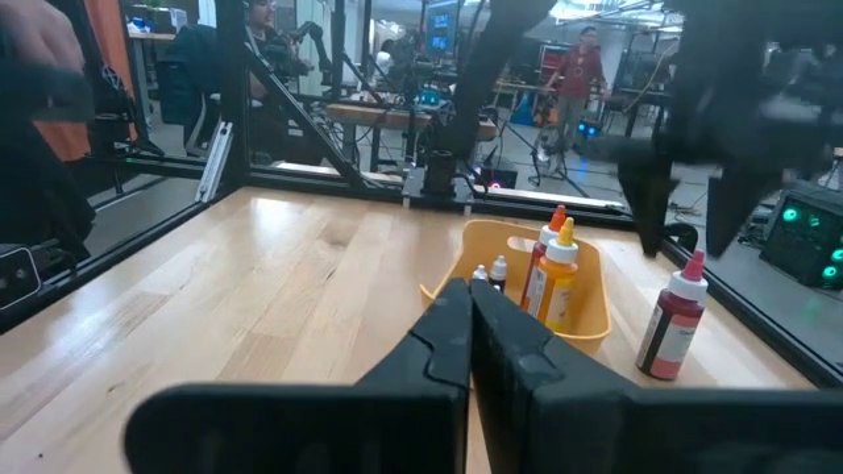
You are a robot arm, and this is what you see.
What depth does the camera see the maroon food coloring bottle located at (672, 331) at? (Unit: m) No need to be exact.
About 0.36 m.
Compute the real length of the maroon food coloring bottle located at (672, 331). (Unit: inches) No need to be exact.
Around 5 in, longest side.
